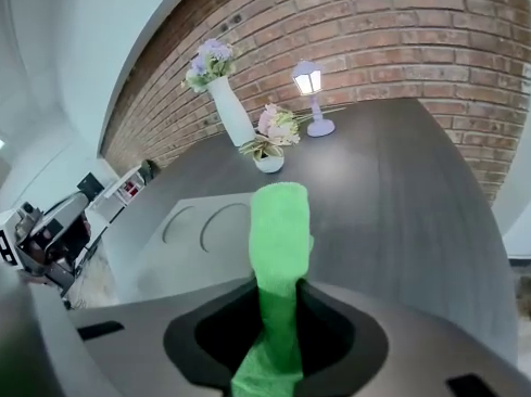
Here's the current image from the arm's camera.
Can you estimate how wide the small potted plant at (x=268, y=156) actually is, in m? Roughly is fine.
Close to 0.05 m.

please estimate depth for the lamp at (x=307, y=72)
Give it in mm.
Close to 307 mm.

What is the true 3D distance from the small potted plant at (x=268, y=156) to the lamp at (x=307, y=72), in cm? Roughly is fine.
Straight line: 21 cm.

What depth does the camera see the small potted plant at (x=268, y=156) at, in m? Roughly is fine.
Depth: 0.32 m.

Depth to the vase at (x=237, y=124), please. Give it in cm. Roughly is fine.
52 cm from the camera.

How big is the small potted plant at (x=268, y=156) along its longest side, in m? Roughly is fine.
Approximately 0.08 m.

